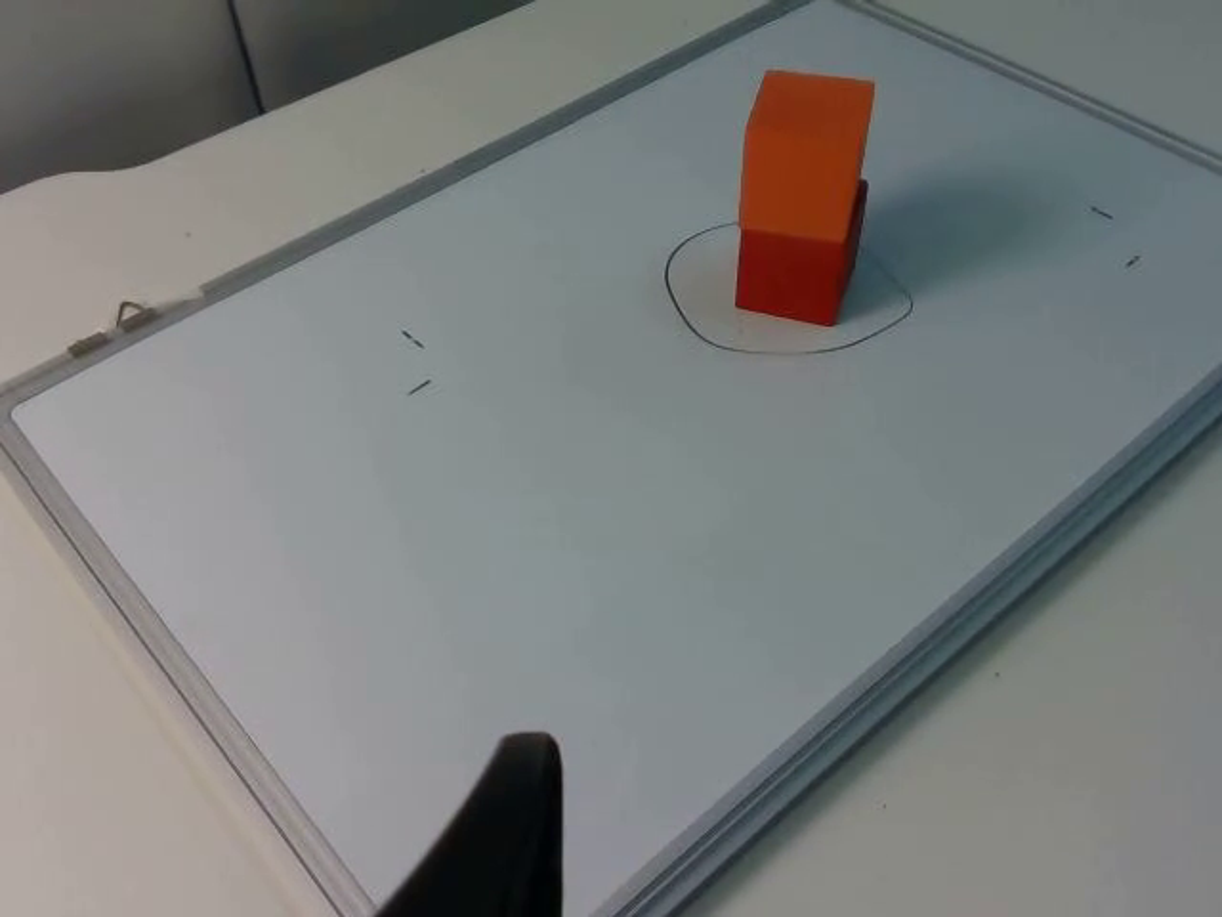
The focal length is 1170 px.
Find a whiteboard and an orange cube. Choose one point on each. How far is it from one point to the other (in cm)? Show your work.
Whiteboard: pixel (440, 491), depth ≈ 50.2 cm
Orange cube: pixel (804, 151), depth ≈ 49.1 cm
Offset in the image plane ≈ 21.0 cm
Depth offset = 50.2 - 49.1 = 1.1 cm
Total distance = √(offset in the image plane² + depth offset²) = √(21.0² + 1.1²) = 21.0 cm
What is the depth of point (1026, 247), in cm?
60.0
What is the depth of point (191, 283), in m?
0.618
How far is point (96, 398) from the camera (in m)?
0.553
